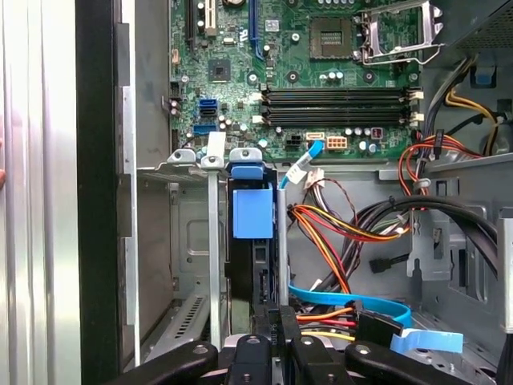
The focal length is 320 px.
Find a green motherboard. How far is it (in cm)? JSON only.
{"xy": [300, 44], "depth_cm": 31.1}
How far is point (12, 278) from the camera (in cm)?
32.9
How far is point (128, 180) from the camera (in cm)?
16.2
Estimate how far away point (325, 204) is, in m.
0.293
